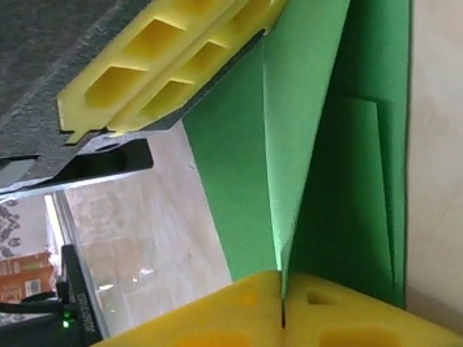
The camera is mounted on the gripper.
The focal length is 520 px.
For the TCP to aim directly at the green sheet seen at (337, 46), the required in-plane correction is 0.009m to the right and 0.044m up.
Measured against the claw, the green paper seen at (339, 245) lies right.
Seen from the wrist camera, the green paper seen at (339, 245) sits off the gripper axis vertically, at 0.007m up.
